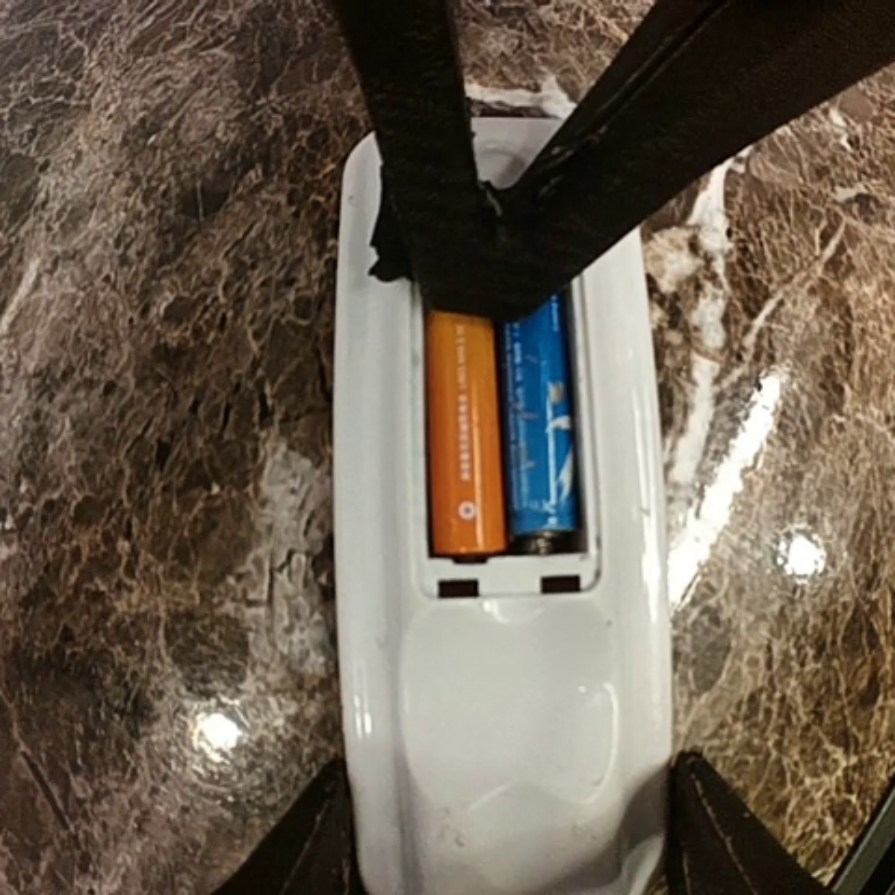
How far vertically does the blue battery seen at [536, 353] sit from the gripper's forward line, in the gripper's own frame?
You need 2.5 inches up.
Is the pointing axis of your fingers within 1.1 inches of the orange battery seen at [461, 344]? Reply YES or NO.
NO
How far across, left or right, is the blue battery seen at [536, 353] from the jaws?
My estimate is 0.1 inches to the right.
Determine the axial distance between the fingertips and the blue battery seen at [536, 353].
Around 1.0 inches to go.
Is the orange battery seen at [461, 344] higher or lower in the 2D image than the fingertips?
The orange battery seen at [461, 344] is higher in the 2D image.
